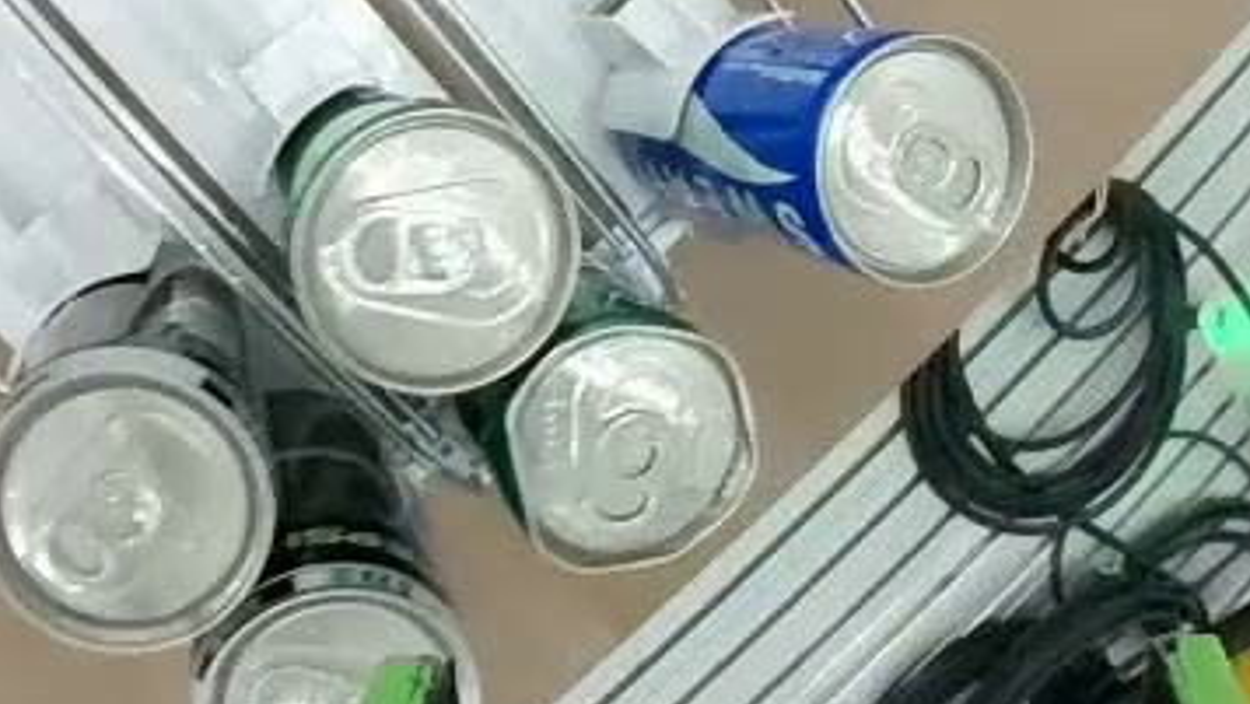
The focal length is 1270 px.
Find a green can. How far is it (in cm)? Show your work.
Location: (621, 439)
Edges: (527, 524), (710, 341)
Apparent size = √((710 − 527)² + (524 − 341)²) = 259 px
True size ≈ 4.9 cm
Depth = focal length × true size ÷ apparent size = 1270 × 4.9 ÷ 259 = 24.0 cm
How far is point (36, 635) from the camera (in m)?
0.35
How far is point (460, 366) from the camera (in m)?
0.23
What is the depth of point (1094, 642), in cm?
62.0
